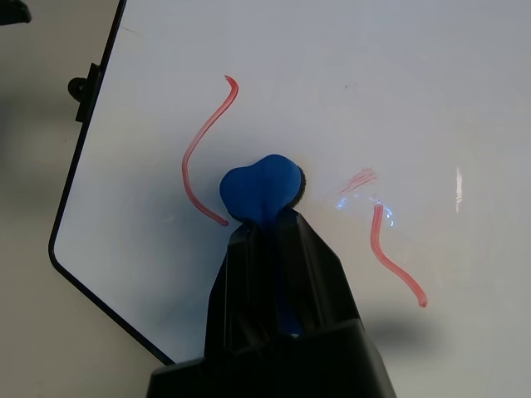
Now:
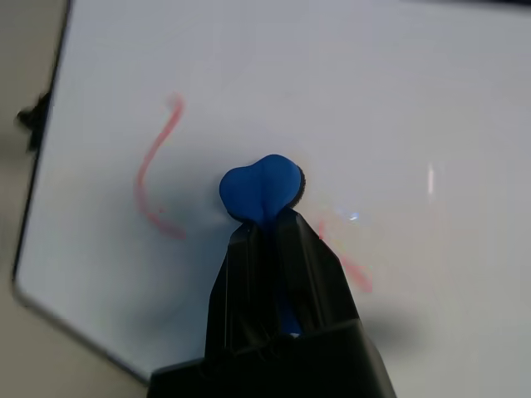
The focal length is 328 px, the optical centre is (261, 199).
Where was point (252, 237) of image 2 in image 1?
on the gripper
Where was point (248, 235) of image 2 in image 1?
on the gripper
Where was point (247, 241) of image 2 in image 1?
on the gripper
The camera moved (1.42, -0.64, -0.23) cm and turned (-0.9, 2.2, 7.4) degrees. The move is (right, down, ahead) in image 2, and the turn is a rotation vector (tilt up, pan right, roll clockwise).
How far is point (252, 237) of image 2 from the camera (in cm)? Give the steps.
Match in image 1: it moves with the camera, so can't triangulate
Depth by eye ≈ 10.9 cm
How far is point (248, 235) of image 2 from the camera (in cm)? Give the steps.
Match in image 1: it moves with the camera, so can't triangulate
Depth by eye ≈ 10.9 cm
